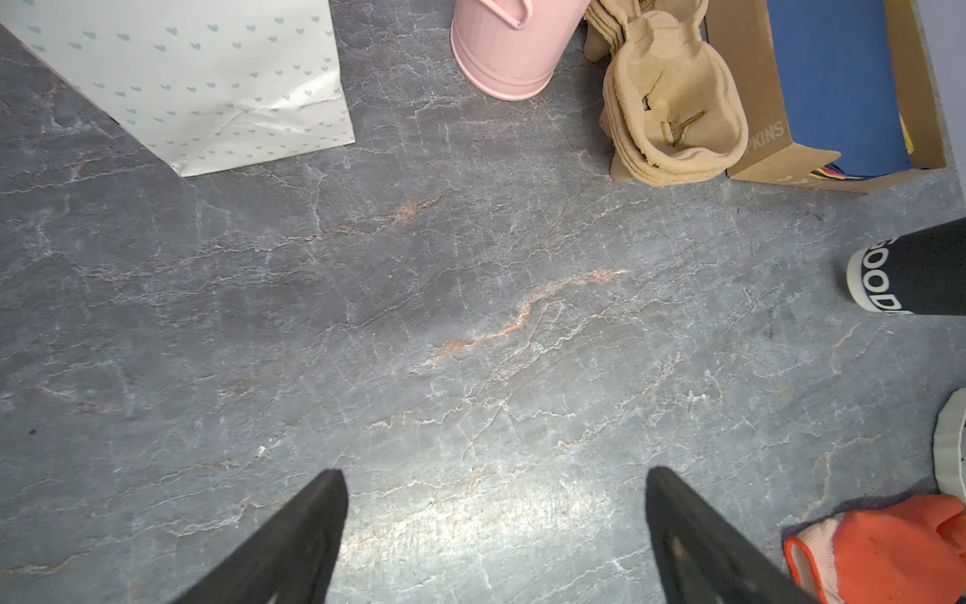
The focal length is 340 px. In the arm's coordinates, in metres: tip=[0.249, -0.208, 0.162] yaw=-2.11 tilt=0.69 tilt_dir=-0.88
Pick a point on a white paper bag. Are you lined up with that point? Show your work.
White paper bag: at (213, 76)
Going straight down, the gripper lands at: (429, 415)
Error right in the picture ≈ -0.112 m
Error up in the picture ≈ 0.158 m
Picture right, in the arm's axes = (cos(yaw), sin(yaw)) = (cos(-2.11), sin(-2.11)) = (-0.513, -0.858)
Picture up, in the arm's axes = (-sin(yaw), cos(yaw)) = (0.858, -0.513)
Move = error right × picture right + error up × picture up = -0.112 × (-0.513, -0.858) + 0.158 × (0.858, -0.513) = (0.193, 0.015) m
New position = tip + move = (0.249, -0.208) + (0.193, 0.015) = (0.442, -0.193) m
Distance to move = √(0.193² + 0.015²) = 0.194 m
Lined up (within 0.02 m)? 0.194 ≥ 0.02, so no
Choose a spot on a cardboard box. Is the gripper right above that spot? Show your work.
Cardboard box: at (776, 160)
Going straight down, the gripper lands at: (429, 415)
Error right in the picture ≈ 0.294 m
Error up in the picture ≈ 0.196 m
Picture right, in the arm's axes = (cos(yaw), sin(yaw)) = (cos(-2.11), sin(-2.11)) = (-0.513, -0.858)
Picture up, in the arm's axes = (-sin(yaw), cos(yaw)) = (0.858, -0.513)
Move = error right × picture right + error up × picture up = 0.294 × (-0.513, -0.858) + 0.196 × (0.858, -0.513) = (0.017, -0.353) m
New position = tip + move = (0.249, -0.208) + (0.017, -0.353) = (0.266, -0.561) m
Distance to move = √(0.017² + (-0.353)²) = 0.353 m
Lined up (within 0.02 m)? 0.353 ≥ 0.02, so no
